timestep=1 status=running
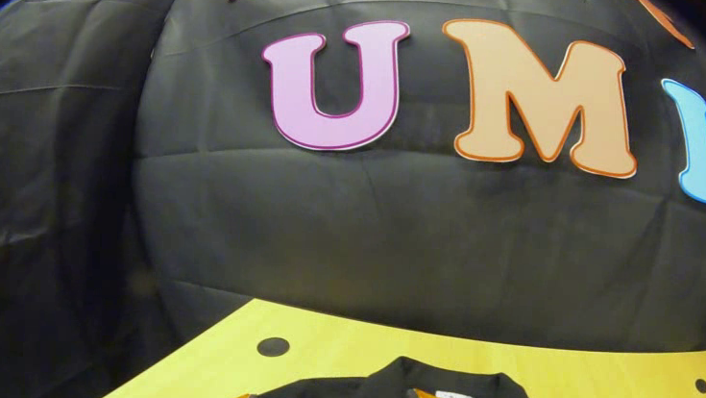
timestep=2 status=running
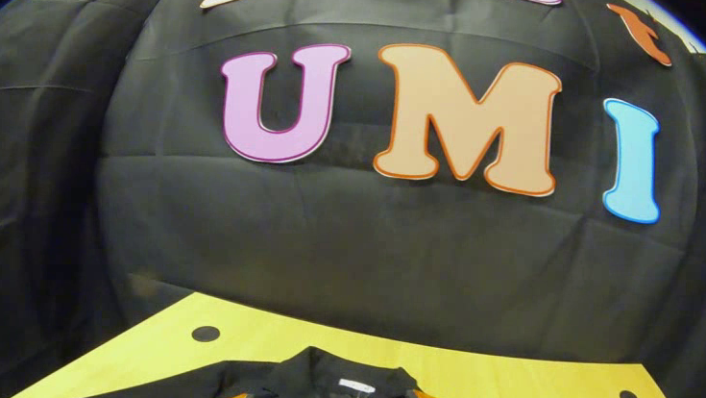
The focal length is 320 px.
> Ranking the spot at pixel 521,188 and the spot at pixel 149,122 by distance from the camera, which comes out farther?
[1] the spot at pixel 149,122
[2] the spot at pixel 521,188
[1] the spot at pixel 149,122
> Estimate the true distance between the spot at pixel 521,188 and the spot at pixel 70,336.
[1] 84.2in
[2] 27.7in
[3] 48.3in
[3] 48.3in
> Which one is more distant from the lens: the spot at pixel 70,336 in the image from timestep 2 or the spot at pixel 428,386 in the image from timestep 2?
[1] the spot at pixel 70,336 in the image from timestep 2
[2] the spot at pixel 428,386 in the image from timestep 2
[1] the spot at pixel 70,336 in the image from timestep 2
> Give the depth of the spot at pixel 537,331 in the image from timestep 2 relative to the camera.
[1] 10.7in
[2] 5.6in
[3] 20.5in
[3] 20.5in
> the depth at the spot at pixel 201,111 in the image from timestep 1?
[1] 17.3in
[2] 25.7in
[2] 25.7in
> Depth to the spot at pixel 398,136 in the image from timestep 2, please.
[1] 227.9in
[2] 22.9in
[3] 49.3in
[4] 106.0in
[2] 22.9in
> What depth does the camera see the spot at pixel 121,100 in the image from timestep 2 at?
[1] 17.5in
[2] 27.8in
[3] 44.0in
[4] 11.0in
[2] 27.8in
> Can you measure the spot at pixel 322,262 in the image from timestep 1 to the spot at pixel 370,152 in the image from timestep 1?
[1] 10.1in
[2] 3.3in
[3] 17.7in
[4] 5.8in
[1] 10.1in
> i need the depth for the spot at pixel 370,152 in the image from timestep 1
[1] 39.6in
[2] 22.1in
[2] 22.1in
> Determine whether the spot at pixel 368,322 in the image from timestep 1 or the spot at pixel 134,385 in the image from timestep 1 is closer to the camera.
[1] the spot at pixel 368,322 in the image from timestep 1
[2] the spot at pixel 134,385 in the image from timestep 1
[2] the spot at pixel 134,385 in the image from timestep 1
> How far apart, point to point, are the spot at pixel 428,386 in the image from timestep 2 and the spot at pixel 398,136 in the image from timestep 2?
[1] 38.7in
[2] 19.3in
[2] 19.3in
